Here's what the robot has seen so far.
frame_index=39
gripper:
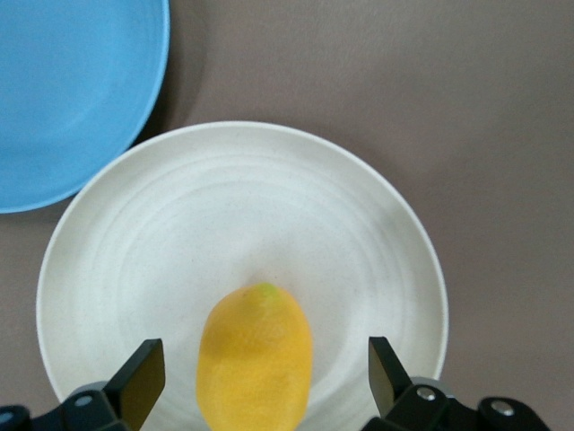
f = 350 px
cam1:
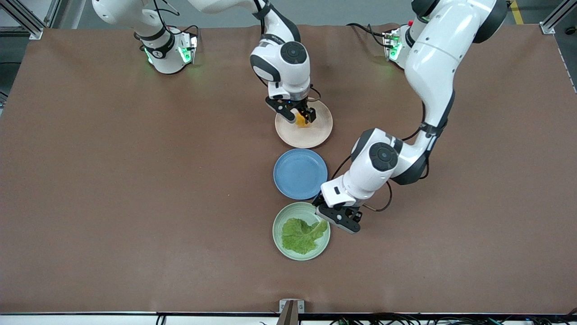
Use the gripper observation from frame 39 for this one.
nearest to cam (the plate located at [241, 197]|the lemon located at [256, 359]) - The lemon
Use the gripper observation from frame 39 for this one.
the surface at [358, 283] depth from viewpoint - 20.8 cm
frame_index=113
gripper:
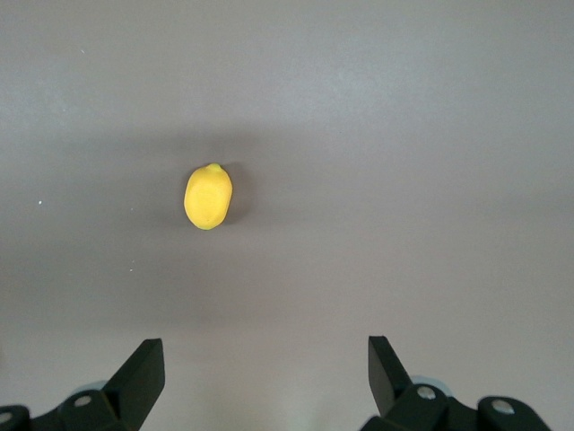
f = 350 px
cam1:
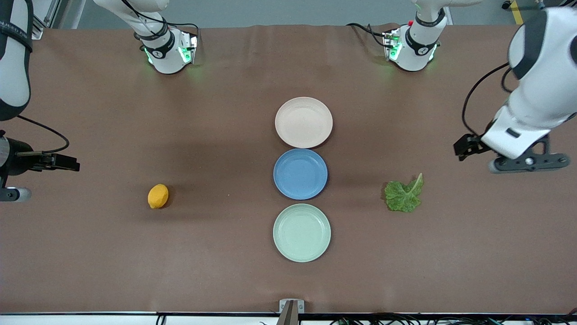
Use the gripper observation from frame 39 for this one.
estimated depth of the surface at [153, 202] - 19.7 cm
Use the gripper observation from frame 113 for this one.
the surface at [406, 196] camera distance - 51.1 cm
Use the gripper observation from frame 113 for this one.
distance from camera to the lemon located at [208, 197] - 45.7 cm
